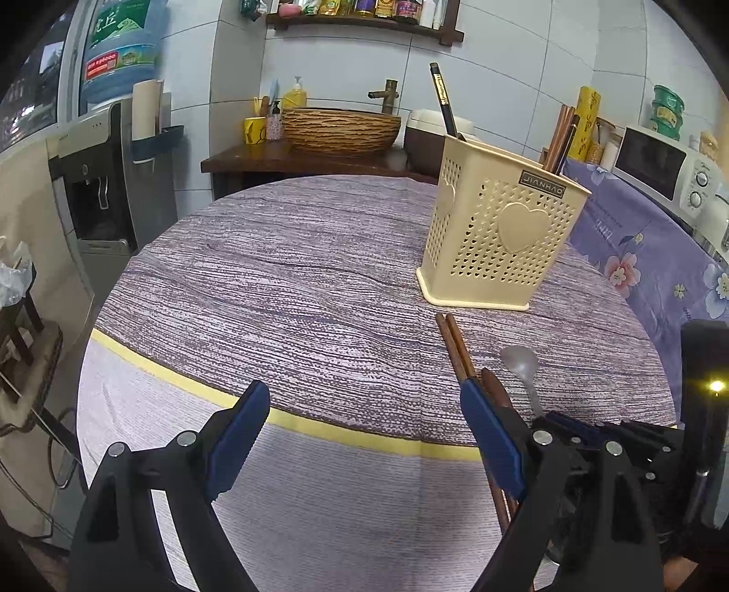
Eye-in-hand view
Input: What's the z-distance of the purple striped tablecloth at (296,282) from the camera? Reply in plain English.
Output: Measured from the camera, the purple striped tablecloth at (296,282) is 26.1 centimeters away.
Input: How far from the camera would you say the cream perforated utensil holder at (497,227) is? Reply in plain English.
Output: The range from the camera to the cream perforated utensil holder at (497,227) is 21.4 centimeters.
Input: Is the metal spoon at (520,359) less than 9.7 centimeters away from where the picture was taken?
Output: no
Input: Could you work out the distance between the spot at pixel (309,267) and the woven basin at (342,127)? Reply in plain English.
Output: The spot at pixel (309,267) and the woven basin at (342,127) sit about 56.5 centimeters from each other.
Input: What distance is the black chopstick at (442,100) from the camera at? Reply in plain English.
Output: The camera sees the black chopstick at (442,100) at a depth of 19.3 centimeters.
